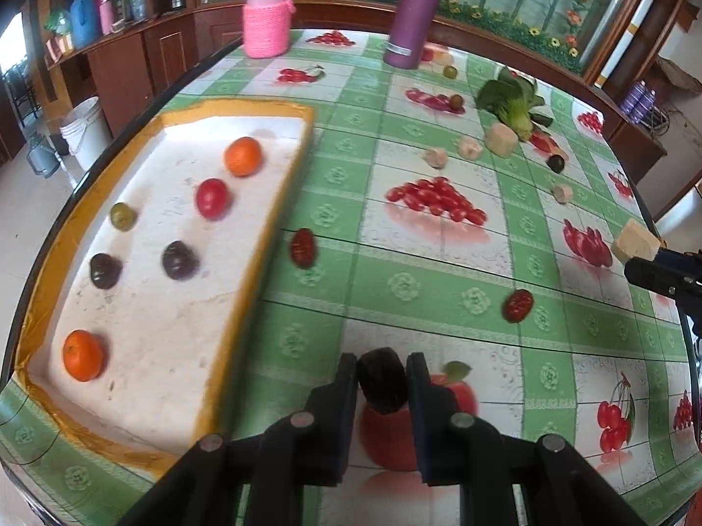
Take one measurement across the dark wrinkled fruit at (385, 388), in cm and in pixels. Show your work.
Physical size: about 2.7 cm
Endpoints: (373, 349), (393, 412)
Size in the image = sqrt((393 - 373)^2 + (412 - 349)^2) = 66 px
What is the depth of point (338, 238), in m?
0.22
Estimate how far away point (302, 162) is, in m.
0.23
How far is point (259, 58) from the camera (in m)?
0.36
